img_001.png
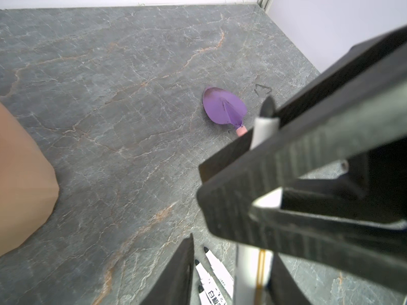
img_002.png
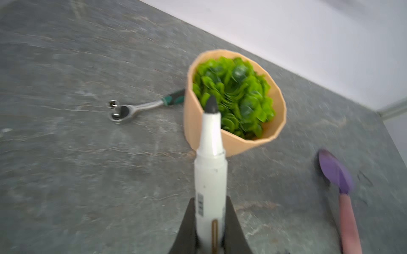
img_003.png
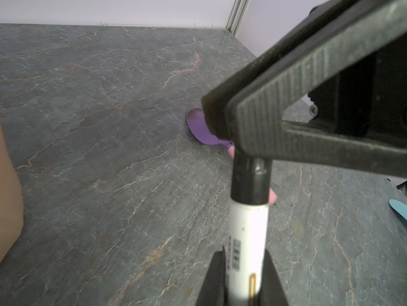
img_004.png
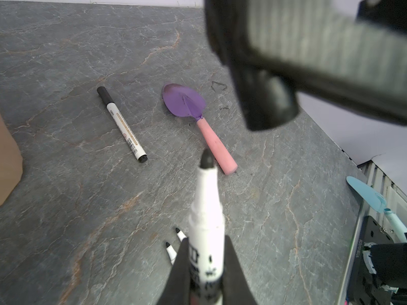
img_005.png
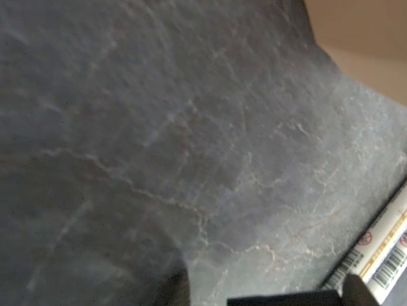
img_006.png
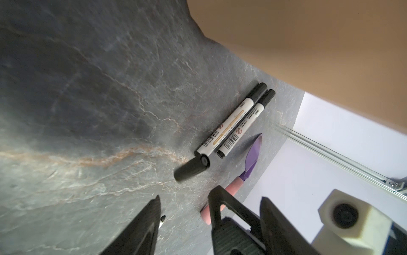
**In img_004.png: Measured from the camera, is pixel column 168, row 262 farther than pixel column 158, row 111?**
No.

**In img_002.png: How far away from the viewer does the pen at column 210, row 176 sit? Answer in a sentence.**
I'd estimate 0.054 meters.

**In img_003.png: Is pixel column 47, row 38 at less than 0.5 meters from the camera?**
Yes.

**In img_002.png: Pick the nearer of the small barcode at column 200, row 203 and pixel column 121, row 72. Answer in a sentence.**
That would be the small barcode at column 200, row 203.

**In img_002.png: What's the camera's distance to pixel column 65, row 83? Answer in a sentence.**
The camera is 0.241 meters from pixel column 65, row 83.

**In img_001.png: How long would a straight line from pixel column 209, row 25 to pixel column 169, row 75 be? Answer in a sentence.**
They're about 0.208 meters apart.

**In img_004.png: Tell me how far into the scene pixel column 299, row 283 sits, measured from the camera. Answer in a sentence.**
I'd estimate 0.261 meters.

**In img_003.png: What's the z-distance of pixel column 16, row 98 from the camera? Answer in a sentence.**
The depth is 0.290 meters.

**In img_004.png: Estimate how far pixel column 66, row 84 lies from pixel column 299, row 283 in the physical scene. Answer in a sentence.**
It's about 0.456 meters.

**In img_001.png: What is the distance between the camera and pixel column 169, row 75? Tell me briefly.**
Looks like 0.331 meters.

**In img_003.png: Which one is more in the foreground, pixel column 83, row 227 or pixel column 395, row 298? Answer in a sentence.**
It's pixel column 83, row 227.

